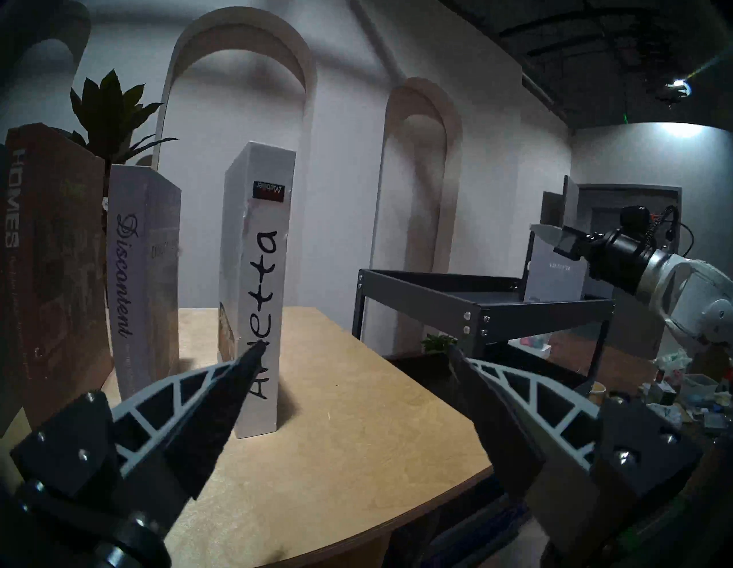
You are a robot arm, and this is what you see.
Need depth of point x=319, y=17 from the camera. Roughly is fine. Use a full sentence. The distance between the lens and point x=319, y=17 is 1.4 m.
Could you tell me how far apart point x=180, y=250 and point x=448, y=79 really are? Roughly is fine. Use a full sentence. The Euclidean distance from point x=180, y=250 to point x=448, y=79 measures 2.3 m.
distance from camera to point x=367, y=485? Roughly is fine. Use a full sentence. The camera sees point x=367, y=485 at a depth of 0.2 m.
